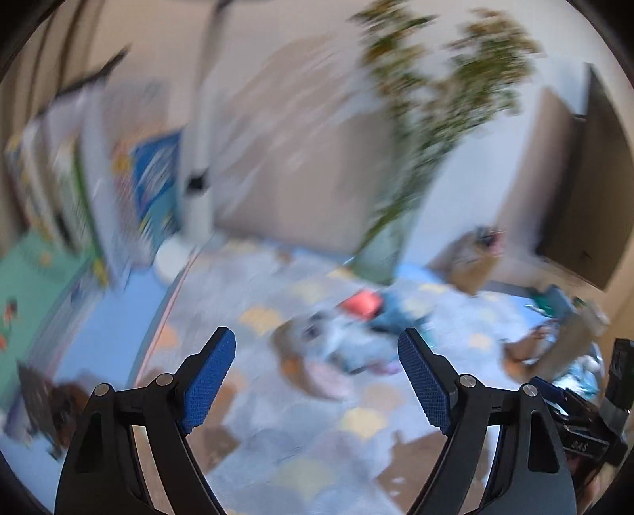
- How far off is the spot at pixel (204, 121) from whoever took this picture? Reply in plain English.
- The spot at pixel (204, 121) sits 32.9 cm from the camera.
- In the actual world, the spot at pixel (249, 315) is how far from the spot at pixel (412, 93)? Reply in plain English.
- The actual distance between the spot at pixel (249, 315) and the spot at pixel (412, 93) is close to 38.5 cm.
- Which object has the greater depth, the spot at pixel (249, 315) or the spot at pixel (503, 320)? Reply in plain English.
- In this photo, of the spot at pixel (249, 315) and the spot at pixel (503, 320), the more distant one is the spot at pixel (503, 320).
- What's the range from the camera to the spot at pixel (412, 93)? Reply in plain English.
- Looking through the camera, the spot at pixel (412, 93) is about 26.2 cm away.
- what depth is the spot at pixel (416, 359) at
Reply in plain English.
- From where the picture was taken, the spot at pixel (416, 359) is about 8.9 cm away.
